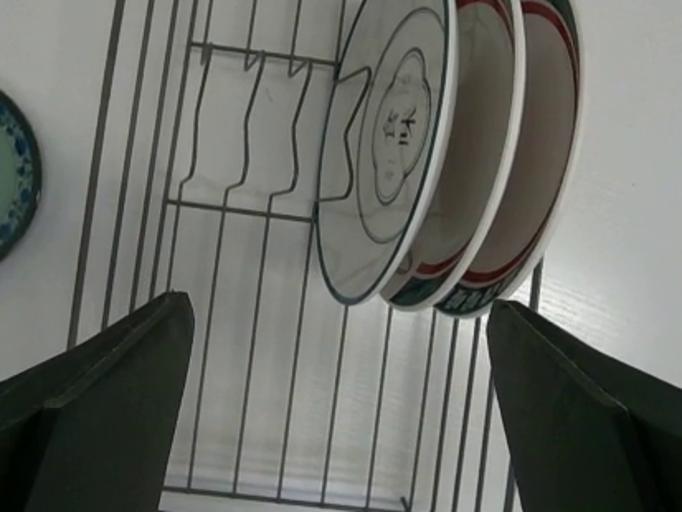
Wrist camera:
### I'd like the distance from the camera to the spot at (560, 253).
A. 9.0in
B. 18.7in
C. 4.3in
B

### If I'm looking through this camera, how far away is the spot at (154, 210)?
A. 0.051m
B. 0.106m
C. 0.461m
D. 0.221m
C

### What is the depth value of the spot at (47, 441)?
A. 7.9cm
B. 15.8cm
A

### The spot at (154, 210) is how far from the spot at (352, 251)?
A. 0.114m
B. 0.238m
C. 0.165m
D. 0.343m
C

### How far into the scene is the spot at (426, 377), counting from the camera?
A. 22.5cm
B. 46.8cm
B

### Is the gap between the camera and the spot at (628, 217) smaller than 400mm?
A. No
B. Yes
A

